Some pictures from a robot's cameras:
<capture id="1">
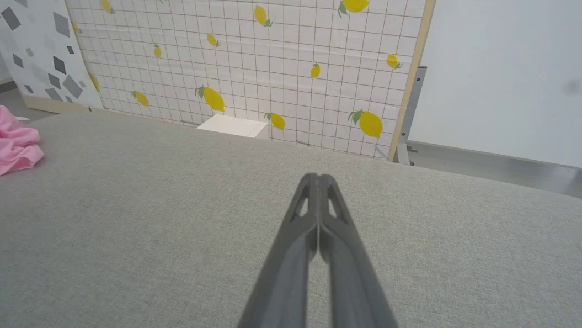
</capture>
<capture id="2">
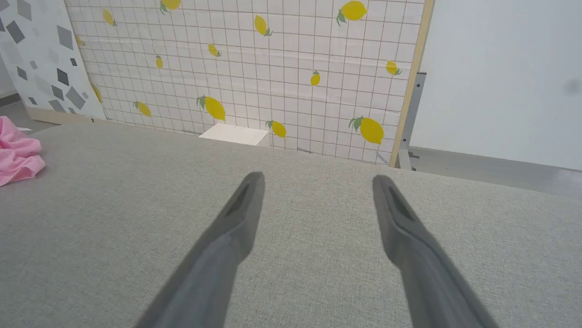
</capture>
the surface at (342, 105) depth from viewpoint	872 mm
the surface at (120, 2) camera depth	923 mm
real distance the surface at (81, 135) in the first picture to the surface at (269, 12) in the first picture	595 mm
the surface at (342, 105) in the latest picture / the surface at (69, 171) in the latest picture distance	705 mm
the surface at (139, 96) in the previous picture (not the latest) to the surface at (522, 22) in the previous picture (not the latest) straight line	1366 mm
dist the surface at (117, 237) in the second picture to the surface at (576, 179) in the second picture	1379 mm
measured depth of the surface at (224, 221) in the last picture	86 mm
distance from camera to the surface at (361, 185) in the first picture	360 mm
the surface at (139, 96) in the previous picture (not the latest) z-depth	1127 mm
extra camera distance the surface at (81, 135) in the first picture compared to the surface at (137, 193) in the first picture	130 mm
